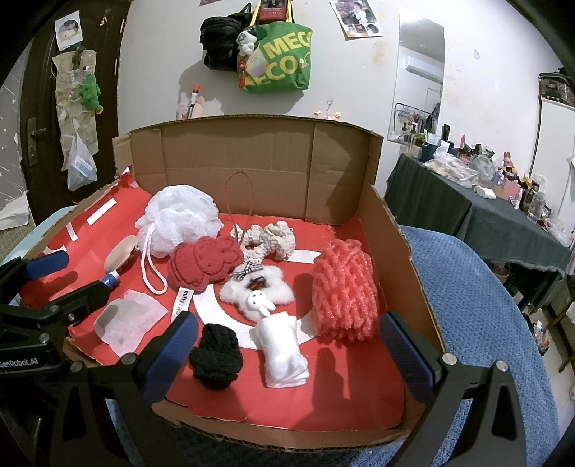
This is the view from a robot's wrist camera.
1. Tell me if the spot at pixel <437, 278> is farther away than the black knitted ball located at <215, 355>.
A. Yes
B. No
A
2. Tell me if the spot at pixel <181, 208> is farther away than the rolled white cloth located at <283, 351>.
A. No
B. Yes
B
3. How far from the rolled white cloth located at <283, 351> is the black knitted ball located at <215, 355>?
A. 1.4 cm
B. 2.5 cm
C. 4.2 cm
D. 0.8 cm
C
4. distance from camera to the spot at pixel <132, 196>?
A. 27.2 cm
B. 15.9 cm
A
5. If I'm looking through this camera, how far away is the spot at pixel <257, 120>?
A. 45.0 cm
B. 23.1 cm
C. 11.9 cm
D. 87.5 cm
B
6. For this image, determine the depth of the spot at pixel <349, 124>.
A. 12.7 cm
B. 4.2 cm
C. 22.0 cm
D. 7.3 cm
C
